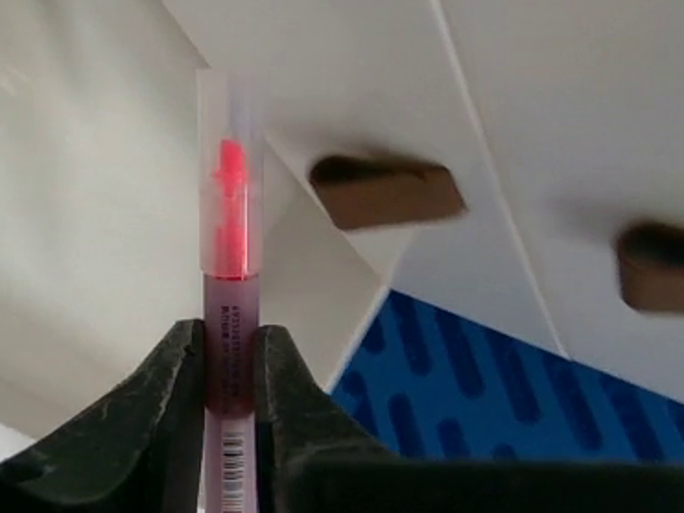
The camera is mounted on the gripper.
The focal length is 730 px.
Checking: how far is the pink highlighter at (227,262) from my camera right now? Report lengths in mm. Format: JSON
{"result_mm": 134}
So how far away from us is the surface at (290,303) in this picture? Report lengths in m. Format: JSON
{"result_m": 0.309}
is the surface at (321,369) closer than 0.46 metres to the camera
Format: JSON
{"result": true}
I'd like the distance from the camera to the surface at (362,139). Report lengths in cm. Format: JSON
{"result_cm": 20.5}
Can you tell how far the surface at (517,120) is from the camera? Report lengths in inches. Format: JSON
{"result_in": 6.5}
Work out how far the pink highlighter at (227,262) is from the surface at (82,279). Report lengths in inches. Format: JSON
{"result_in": 6.4}
